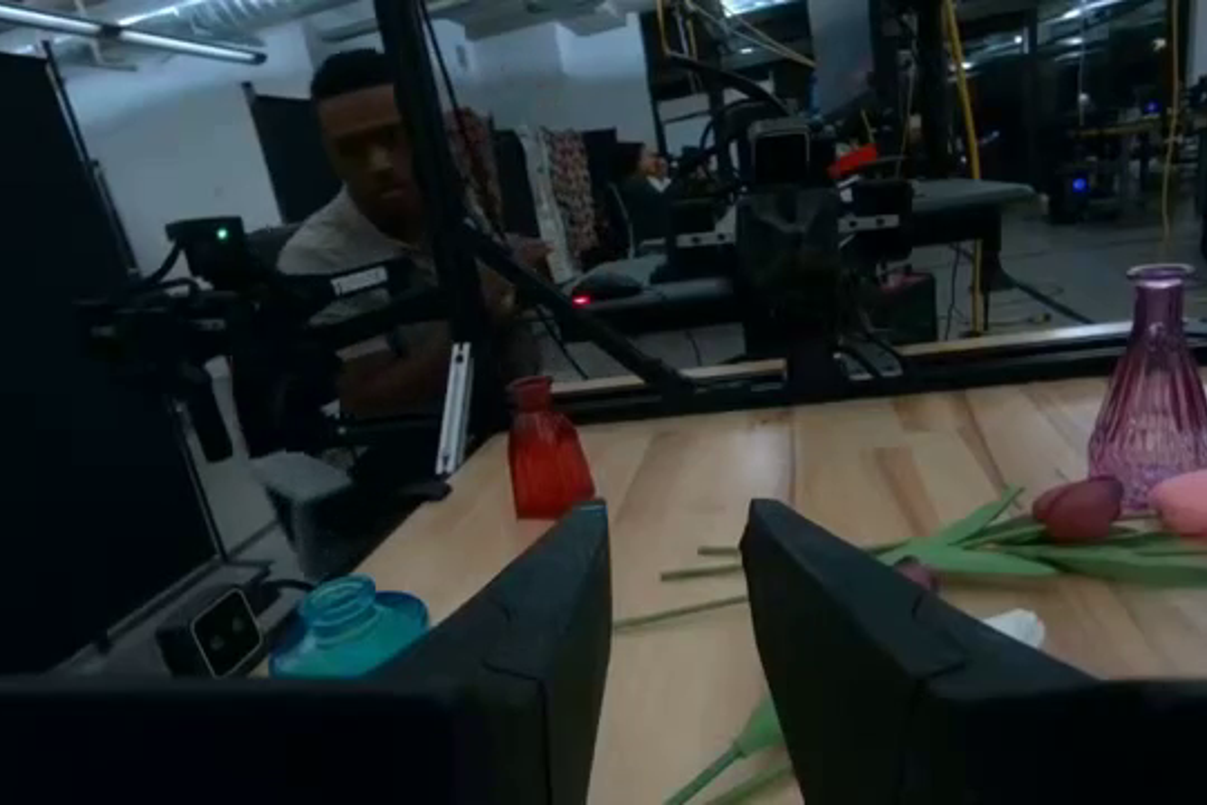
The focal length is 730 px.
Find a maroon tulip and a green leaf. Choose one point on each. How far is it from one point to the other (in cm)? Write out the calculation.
Maroon tulip: pixel (1078, 506), depth ≈ 39.4 cm
Green leaf: pixel (1091, 560), depth ≈ 38.6 cm
Gap in the image plane ≈ 2.8 cm
Depth gap = 39.4 - 38.6 = 0.8 cm
Total distance = √(gap in the image plane² + depth gap²) = √(2.8² + 0.8²) = 2.9 cm
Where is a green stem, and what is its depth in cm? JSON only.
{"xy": [664, 616], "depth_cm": 42.8}
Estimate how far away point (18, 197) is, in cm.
201.2
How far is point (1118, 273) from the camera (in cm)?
419.9
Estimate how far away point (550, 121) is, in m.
5.487
